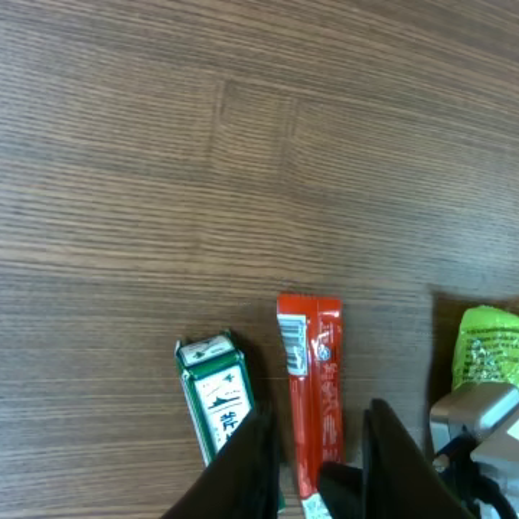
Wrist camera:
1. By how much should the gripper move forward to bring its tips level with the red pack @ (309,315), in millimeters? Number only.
127
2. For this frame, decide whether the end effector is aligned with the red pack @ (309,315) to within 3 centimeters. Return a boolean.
false
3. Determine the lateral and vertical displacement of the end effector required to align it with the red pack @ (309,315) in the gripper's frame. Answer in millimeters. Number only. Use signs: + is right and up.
(-7, -55)
